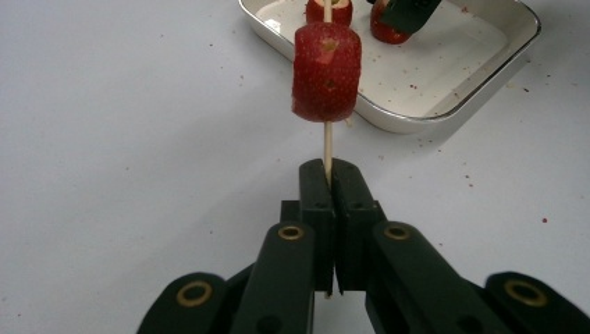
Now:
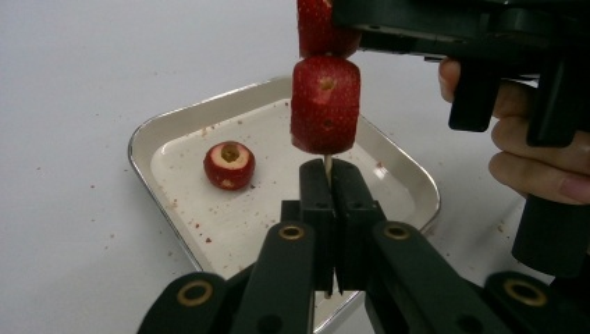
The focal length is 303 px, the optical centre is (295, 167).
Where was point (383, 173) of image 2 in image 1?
[469, 17]
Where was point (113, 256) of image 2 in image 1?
[249, 89]
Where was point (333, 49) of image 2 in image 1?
moved
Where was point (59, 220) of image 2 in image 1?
[194, 68]
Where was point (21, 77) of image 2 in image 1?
out of view
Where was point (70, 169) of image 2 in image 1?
[187, 33]
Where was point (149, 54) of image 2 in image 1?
out of view
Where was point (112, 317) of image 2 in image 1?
[265, 128]
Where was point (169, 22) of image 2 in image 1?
out of view
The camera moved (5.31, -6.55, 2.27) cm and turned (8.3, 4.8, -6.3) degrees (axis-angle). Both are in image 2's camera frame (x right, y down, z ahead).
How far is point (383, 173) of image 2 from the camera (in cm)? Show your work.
Same point in image 1: (469, 17)
Lens distortion: small
Corrected for the turn = (469, 17) rotated by (-8.3, -4.8, 6.3) degrees = (440, 90)
Parallax in y = 90 - 173 = -83 px
Pixels from centre = 90 - 167 = -77 px
Depth = (focal length × move down - pixels from centre × move ahead) / parallax = (303 × (-6.55) - (-77) × 2.27) / (-83) = (-1984.65 - (-174.79)) / (-83) = -1809.86 / (-83) = 21.8 cm
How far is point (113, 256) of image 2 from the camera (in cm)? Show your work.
Same point in image 1: (249, 89)
Lens distortion: small
Corrected for the turn = (249, 89) rotated by (-8.3, -4.8, 6.3) degrees = (231, 128)
Parallax in y = 128 - 256 = -128 px
Pixels from centre = 128 - 167 = -39 px
Depth = (focal length × move down - pixels from centre × move ahead) / parallax = (303 × (-6.55) - (-39) × 2.27) / (-128) = (-1984.65 - (-88.53)) / (-128) = -1896.12 / (-128) = 14.8 cm
